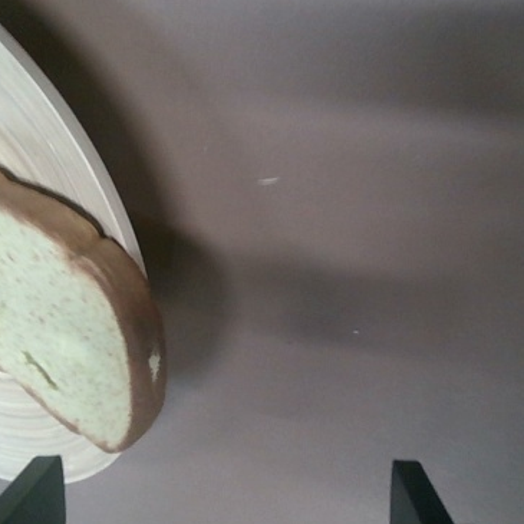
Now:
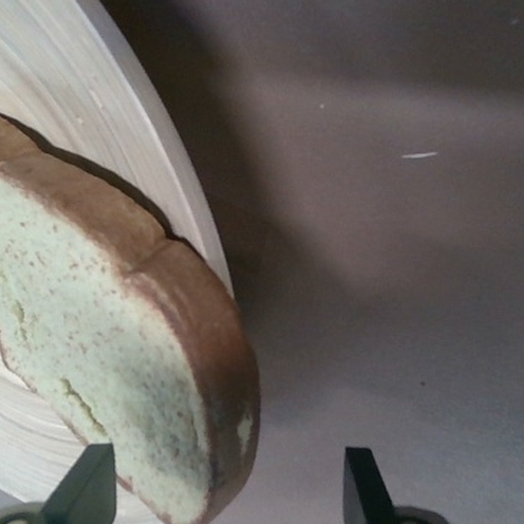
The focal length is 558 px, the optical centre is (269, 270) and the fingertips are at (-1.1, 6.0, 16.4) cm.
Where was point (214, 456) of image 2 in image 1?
[134, 380]
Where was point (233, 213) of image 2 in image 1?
[150, 223]
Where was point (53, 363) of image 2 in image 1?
[17, 339]
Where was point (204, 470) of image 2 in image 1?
[128, 393]
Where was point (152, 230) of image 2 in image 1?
[90, 231]
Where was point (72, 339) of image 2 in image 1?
[33, 315]
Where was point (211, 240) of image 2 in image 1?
[129, 238]
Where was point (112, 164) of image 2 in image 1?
[62, 189]
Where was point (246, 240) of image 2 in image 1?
[160, 244]
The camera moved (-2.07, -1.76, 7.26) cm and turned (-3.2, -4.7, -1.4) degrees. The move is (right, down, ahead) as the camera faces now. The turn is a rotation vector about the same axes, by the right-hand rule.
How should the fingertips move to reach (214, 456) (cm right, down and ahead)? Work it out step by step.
Match in image 1: (134, 380)
Lens distortion: small
Without the rotation = (134, 380) rotated by (3.2, 4.7, 1.4) degrees = (180, 344)
Disparity in y = 344 - 456 = -112 px
Pixels from centre = 344 - 270 = 74 px
Depth = (focal length * move down - pixels from centre * move ahead) / disparity = (558 * (-1.76) - 74 * 7.26) / (-112) = (-982.08 - 537.24) / (-112) = -1519.32 / (-112) = 13.6 cm
Right of the camera = (x - centre x) * depth / focal length = (214 - 269) * 13.6 / 558 = -1.3 cm
Down from the camera = (y - centre y) * depth / focal length = (456 - 270) * 13.6 / 558 = 4.5 cm
From the fingertips = (right, down, depth) - fingertips = (-1.3, 4.5, 13.6) - (-1.1, 6.0, 16.4) = (-0.2, -1.5, -2.8) cm
Is that point where the fingertips would close? maybe
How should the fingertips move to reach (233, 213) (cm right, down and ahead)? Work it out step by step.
Match in image 1: (150, 223)
Lens distortion: small
Without the rotation = (150, 223) rotated by (3.2, 4.7, 1.4) degrees = (198, 190)
Disparity in x = 198 - 233 = -35 px
Pixels from centre = 198 - 269 = -71 px
Depth = (focal length * move right - pixels from centre * move ahead) / disparity = (558 * (-2.07) - (-71) * 7.26) / (-35) = (-1155.06 - (-515.46)) / (-35) = -639.6 / (-35) = 18.3 cm
Right of the camera = (x - centre x) * depth / focal length = (233 - 269) * 18.3 / 558 = -1.2 cm
Down from the camera = (y - centre y) * depth / focal length = (213 - 270) * 18.3 / 558 = -1.9 cm
From the fingertips = (right, down, depth) - fingertips = (-1.2, -1.9, 18.3) - (-1.1, 6.0, 16.4) = (-0.1, -7.9, 1.9) cm
Is that point where the fingertips would close? no
